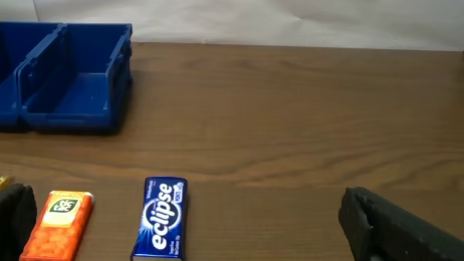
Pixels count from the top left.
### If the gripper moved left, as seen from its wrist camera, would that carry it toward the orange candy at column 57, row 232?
yes

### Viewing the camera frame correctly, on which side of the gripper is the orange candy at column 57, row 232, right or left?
left

